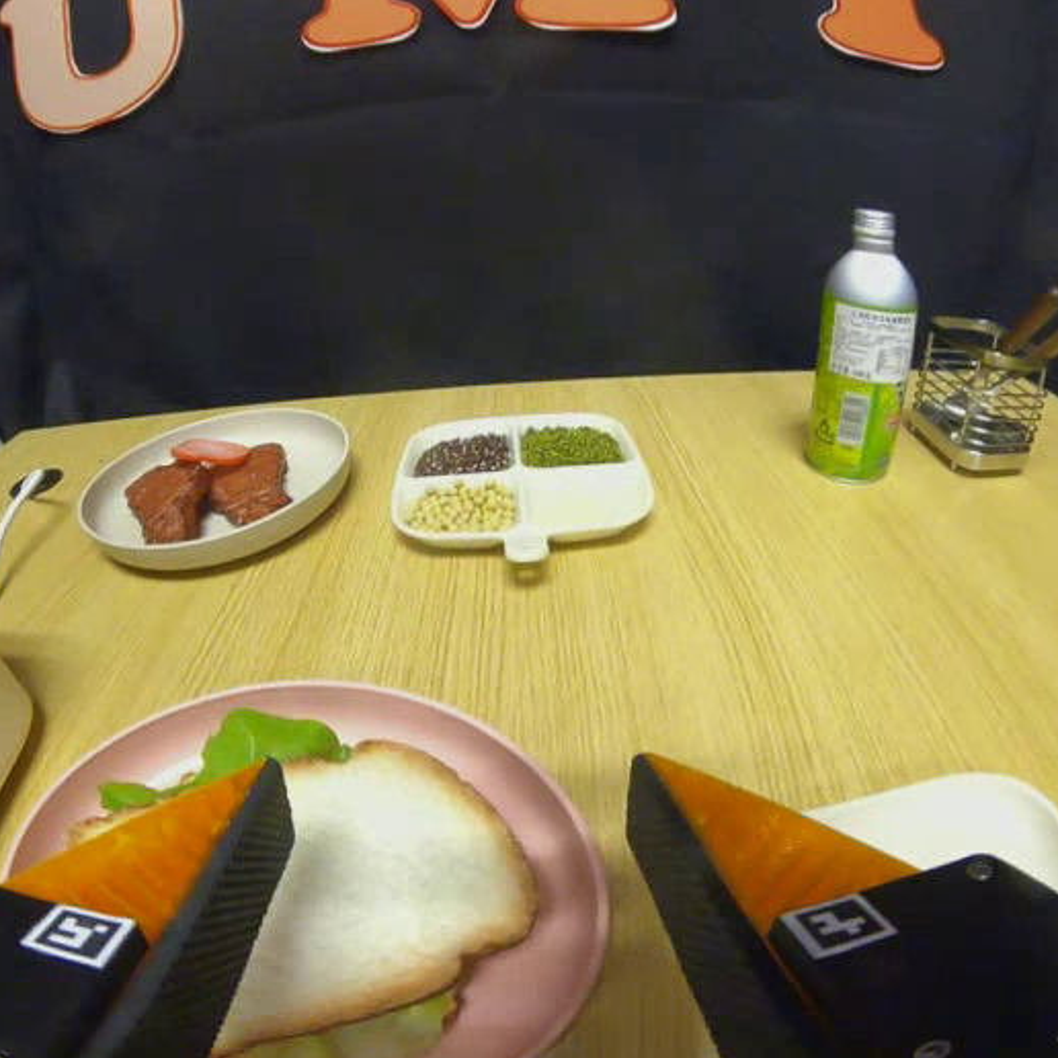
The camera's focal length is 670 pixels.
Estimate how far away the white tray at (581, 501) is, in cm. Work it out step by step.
Actual size ~ 17.3 cm
Edge pixels: (391, 497), (651, 480)
Size in the image = sqrt((651 - 391)**2 + (497 - 480)**2) = 261 px
Depth = focal length * actual size / size in the image = 670 * 17.3 / 261 = 44.4 cm
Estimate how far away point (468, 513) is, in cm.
41.5
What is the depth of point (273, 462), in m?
0.500
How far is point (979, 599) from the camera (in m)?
0.283
